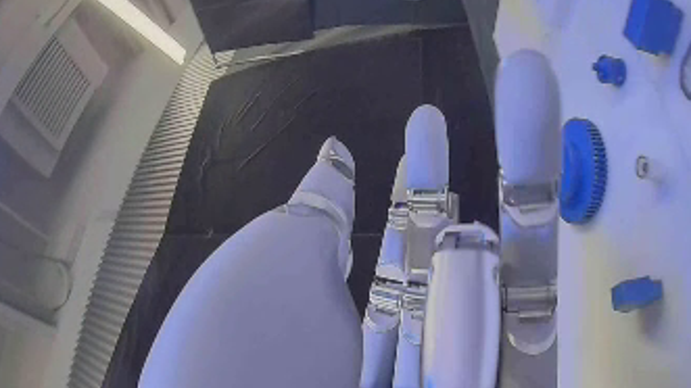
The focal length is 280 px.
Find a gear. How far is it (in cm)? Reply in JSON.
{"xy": [583, 170], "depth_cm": 14.3}
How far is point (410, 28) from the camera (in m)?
1.08
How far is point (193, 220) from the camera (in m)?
1.04
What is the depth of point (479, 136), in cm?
77.9
